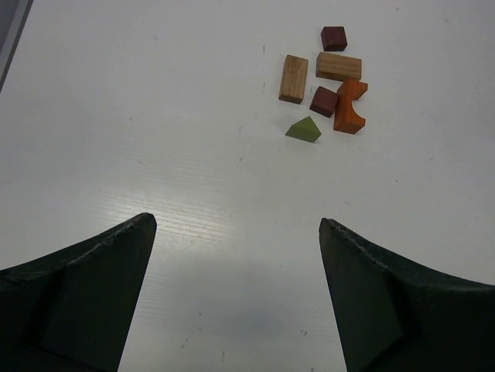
How far is it from the fingertips to the reddish-brown cube at pixel (323, 104)?
=> 28.6 centimeters
How far is it from the fingertips to the light brown rectangle at pixel (292, 84)?
=> 28.5 centimeters
How far is it from the fingertips to the olive-green triangle?
=> 23.9 centimeters
How far is it from the fingertips to the dark brown cube at pixel (334, 40)?
=> 35.8 centimeters
